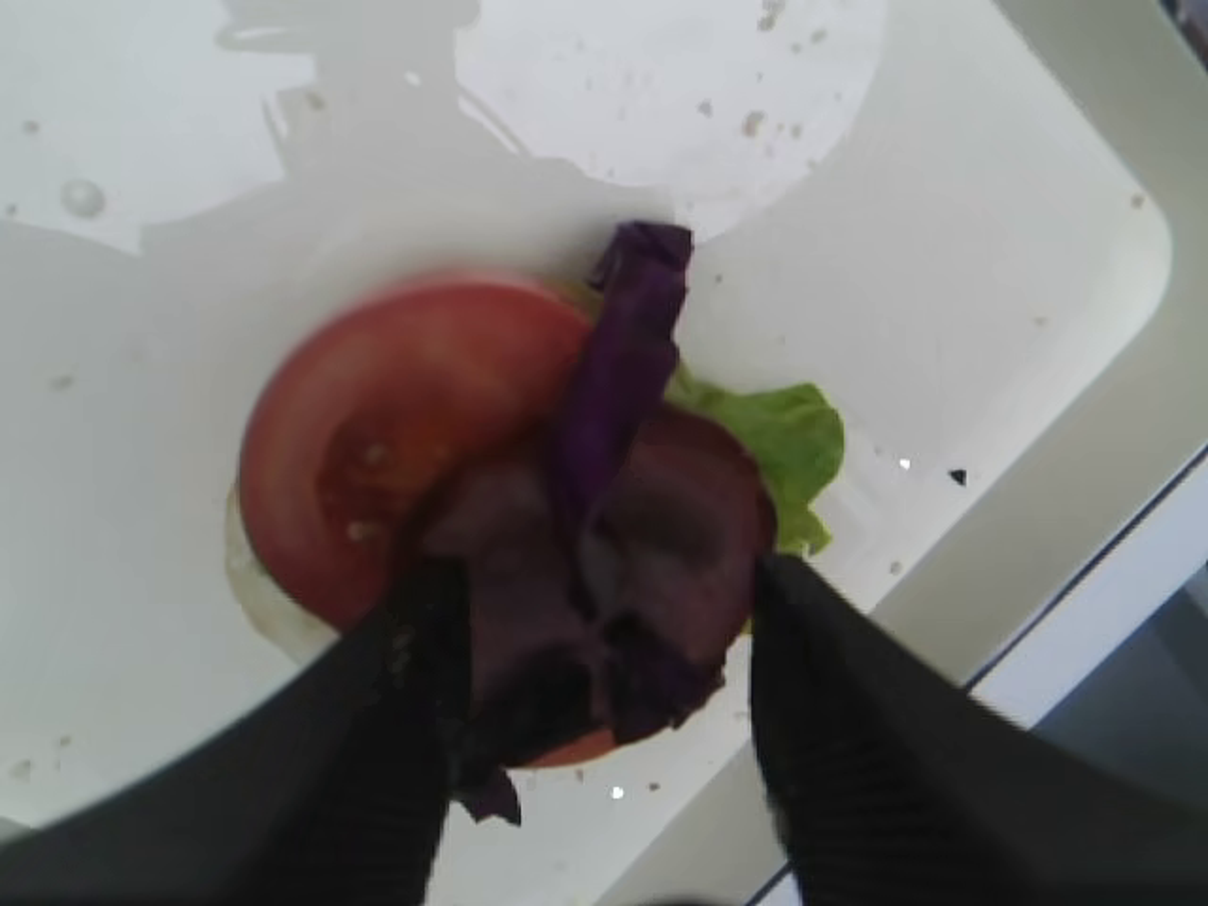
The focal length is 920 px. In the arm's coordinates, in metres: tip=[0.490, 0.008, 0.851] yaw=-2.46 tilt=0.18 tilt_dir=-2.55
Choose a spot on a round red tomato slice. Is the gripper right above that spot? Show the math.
Round red tomato slice: at (438, 372)
Spot straight below the gripper: (593, 562)
Error right in the image ~ -0.020 m
Error up in the image ~ 0.026 m
Image right, in the arm's axes = (cos(yaw), sin(yaw)) = (cos(-2.46), sin(-2.46)) = (-0.777, -0.630)
Image up, in the arm's axes = (-sin(yaw), cos(yaw)) = (0.630, -0.777)
Move = error right * image right + error up * image up = -0.020 * (-0.777, -0.630) + 0.026 * (0.630, -0.777) = (0.032, -0.008) m
New position = tip + move = (0.490, 0.008) + (0.032, -0.008) = (0.522, 0.000) m
Distance to move = sqrt(0.032**2 + (-0.008)**2) = 0.033 m
Lined up (within 0.02 m)? 0.033 >= 0.02, so no
